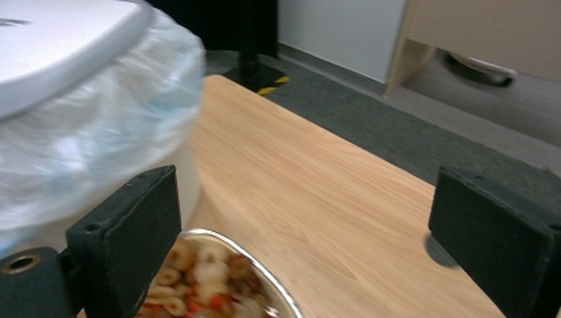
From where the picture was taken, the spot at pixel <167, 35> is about 24 cm away.
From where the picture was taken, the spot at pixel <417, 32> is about 127 cm away.
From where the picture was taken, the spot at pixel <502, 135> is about 131 cm away.
